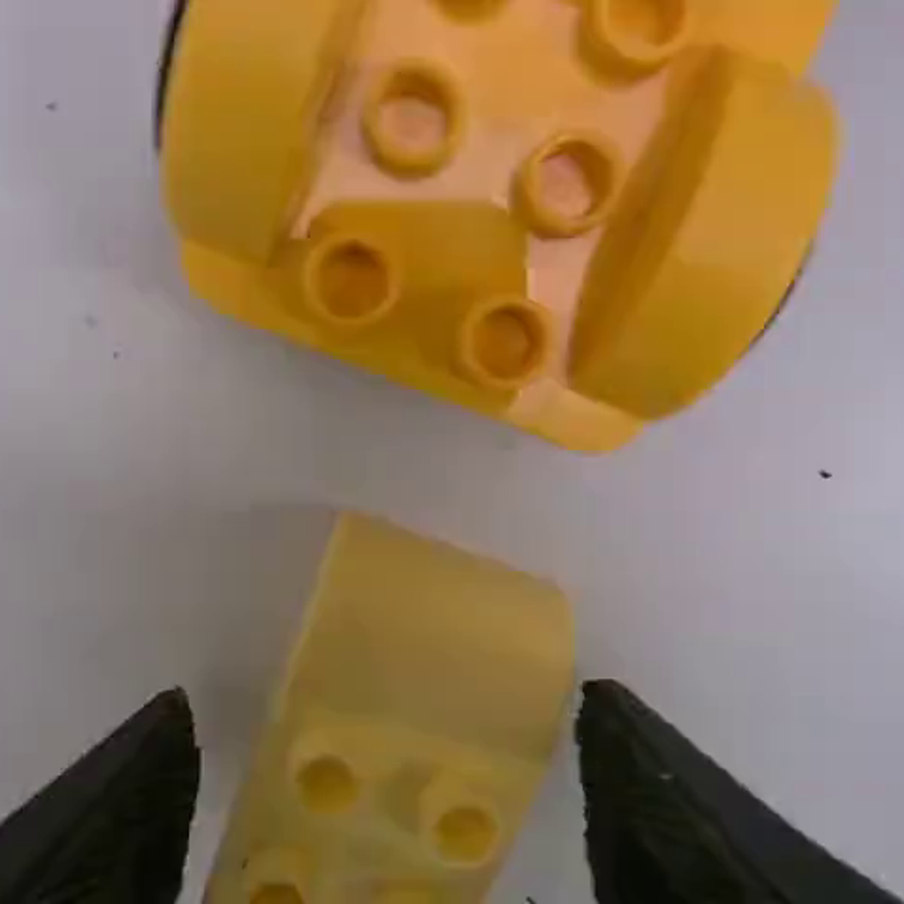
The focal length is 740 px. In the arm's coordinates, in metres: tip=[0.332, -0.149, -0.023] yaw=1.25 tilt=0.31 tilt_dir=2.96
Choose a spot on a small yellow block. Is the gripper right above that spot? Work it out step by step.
Small yellow block: pixel (430, 647)
Going straight down, the gripper lands at: (390, 725)
Error right in the picture ≈ 0.005 m
Error up in the picture ≈ 0.013 m
Picture right, in the arm's axes = (cos(yaw), sin(yaw)) = (cos(1.25), sin(1.25)) = (0.315, 0.949)
Picture up, in the arm's axes = (-sin(yaw), cos(yaw)) = (-0.949, 0.315)
Move = error right × picture right + error up × picture up = 0.005 × (0.315, 0.949) + 0.013 × (-0.949, 0.315) = (-0.011, 0.009) m
Goal = tip + move = (0.332, -0.149) + (-0.011, 0.009) = (0.321, -0.140) m
Distance to move = √((-0.011)² + 0.009²) = 0.014 m
Lined up (within 0.02 m)? 0.014 < 0.02, so yes
